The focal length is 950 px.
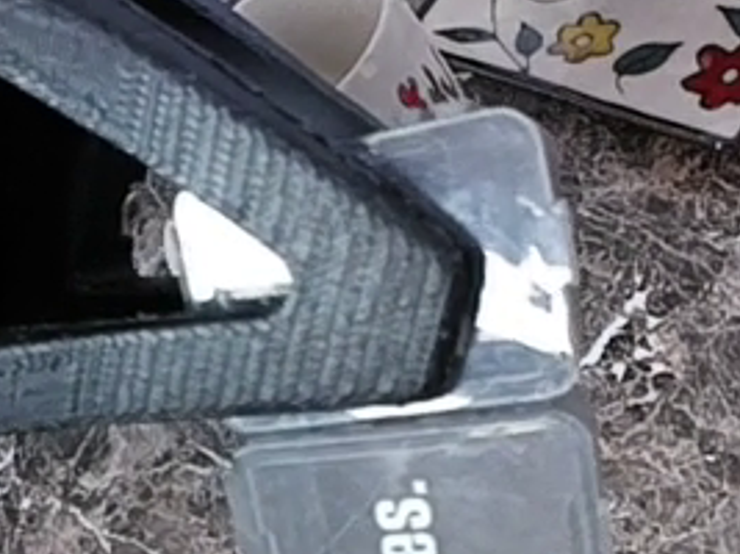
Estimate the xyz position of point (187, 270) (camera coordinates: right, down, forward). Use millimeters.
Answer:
(-18, -1, 95)

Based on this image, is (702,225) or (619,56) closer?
(702,225)

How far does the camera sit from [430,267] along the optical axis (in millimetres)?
85

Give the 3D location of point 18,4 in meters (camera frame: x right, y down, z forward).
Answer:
(-0.032, -0.026, 0.082)

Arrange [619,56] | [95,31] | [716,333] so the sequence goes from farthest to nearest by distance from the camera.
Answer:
[619,56] → [716,333] → [95,31]

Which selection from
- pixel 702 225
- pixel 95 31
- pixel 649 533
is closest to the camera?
pixel 95 31

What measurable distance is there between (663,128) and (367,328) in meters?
0.324

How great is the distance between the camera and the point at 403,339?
8.6 centimetres

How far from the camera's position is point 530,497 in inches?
3.56

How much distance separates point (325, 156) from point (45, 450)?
0.485 meters

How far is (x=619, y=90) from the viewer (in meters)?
0.405

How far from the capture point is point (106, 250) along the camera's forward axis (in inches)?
5.30

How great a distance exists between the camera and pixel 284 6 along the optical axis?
36.8 centimetres

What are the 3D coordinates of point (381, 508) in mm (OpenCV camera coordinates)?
(1, 23, 95)

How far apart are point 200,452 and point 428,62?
0.225 meters

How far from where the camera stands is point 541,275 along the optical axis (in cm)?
8.6

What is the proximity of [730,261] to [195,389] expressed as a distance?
0.308 meters

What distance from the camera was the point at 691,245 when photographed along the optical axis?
1.205 feet

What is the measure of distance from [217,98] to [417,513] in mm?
45

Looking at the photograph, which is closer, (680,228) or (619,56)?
(680,228)

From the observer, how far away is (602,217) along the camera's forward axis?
1.303 ft

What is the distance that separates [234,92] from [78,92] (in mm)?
14
